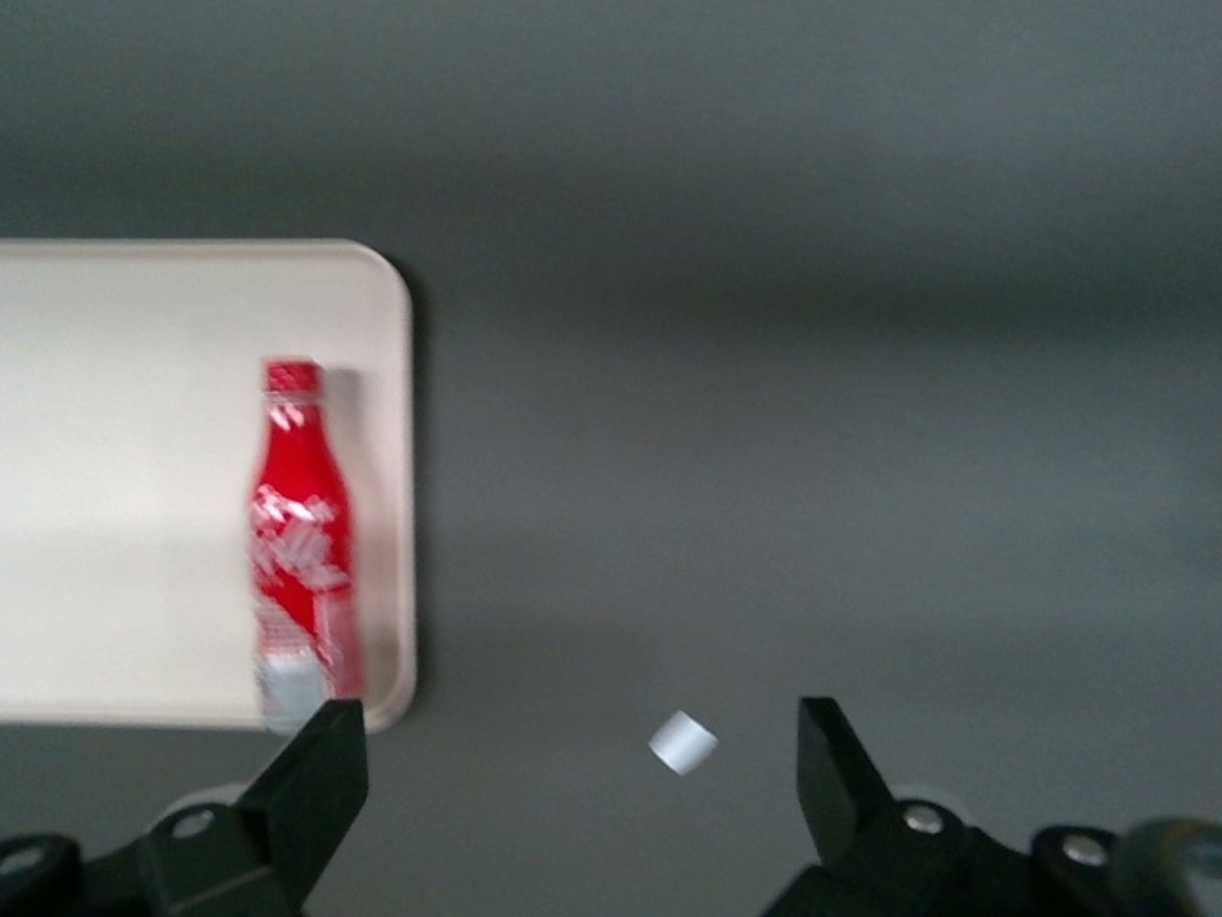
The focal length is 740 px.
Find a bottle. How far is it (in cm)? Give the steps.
Position in the image: (308, 644)
Opposite edges: (248, 548), (349, 542)
Apparent span = √((349 - 248)² + (548 - 542)²) = 101 px
Physical span ≈ 4.9 cm
Depth = focal length × physical span / apparent span = 740 × 4.9 / 101 = 35.9 cm
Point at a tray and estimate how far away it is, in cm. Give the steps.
Position in the image: (134, 342)
Opposite edges: (208, 243), (208, 726)
Apparent span = 726 - 243 = 483 px
Physical span ≈ 27.7 cm
Depth = focal length × physical span / apparent span = 740 × 27.7 / 483 = 42.4 cm
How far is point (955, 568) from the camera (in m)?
0.408
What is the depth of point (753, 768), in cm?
41.5
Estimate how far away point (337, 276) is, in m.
0.411
